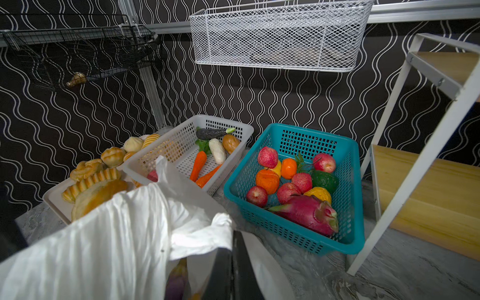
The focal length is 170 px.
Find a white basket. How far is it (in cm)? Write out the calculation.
Location: (274, 34)
Edges: (192, 36), (362, 36)
Span in pixels = 362 − 192 = 170 px
True span ≈ 37.2 cm
Depth = focal length × true span / span in pixels = 170 × 37.2 / 170 = 37.2 cm
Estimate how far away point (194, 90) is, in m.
0.71
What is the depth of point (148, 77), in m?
0.76
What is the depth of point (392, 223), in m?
0.23
